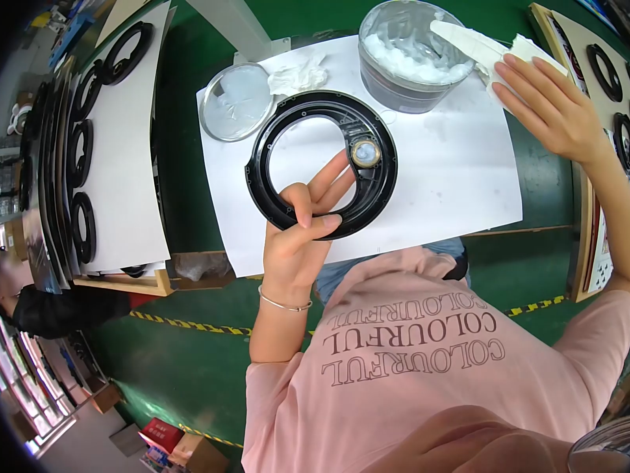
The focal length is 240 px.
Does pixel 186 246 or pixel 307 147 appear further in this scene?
pixel 186 246

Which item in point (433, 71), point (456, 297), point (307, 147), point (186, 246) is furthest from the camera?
point (186, 246)

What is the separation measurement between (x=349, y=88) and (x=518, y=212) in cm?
31.7

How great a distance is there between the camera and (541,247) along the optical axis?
0.922 m

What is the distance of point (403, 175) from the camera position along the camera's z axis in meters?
0.300

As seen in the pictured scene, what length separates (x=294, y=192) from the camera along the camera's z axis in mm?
211

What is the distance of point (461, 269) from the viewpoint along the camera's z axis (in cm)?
38.0

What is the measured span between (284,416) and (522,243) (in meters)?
1.421

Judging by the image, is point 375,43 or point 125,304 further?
point 125,304

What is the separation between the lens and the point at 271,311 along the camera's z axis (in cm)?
28.7

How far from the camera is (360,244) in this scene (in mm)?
333

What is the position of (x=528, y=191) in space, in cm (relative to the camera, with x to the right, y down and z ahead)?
(33.1, -7.2, 26.5)

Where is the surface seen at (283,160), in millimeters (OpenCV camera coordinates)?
(-46, -106, 328)

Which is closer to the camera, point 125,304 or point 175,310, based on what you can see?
point 125,304

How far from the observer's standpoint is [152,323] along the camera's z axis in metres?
1.461

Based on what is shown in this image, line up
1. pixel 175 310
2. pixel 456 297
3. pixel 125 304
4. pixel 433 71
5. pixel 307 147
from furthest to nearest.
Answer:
pixel 175 310
pixel 125 304
pixel 307 147
pixel 456 297
pixel 433 71

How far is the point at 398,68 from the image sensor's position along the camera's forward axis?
0.188 meters

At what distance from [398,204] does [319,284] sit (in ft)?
0.920

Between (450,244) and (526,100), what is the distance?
0.353 meters

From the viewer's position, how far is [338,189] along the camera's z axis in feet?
0.778

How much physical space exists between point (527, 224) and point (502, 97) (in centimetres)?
23.8

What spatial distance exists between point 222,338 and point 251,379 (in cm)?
120.0

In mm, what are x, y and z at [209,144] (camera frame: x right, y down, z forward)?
(-172, -146, 344)
